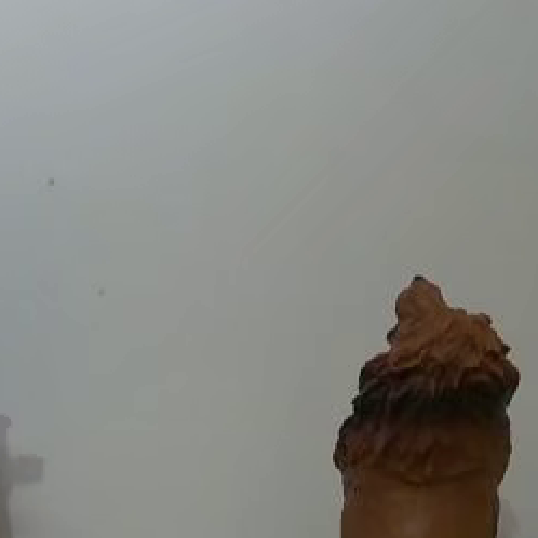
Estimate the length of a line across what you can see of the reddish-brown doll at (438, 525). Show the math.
Actual size ≈ 3.2 cm
Edges: (343, 509), (496, 536)
Apparent size = sqrt((496 - 343)^2 + (536 - 509)^2) = 155 px
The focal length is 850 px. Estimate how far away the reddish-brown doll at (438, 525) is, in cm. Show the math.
Depth = focal length * actual size / apparent size = 850 * 3.2 / 155 = 17.5 cm
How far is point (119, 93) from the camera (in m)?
0.322
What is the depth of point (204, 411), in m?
0.233
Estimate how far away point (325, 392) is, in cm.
23.8
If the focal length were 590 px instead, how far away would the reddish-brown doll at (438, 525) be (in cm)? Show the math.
Depth = focal length * actual size / apparent size = 590 * 3.2 / 155 = 12.2 cm
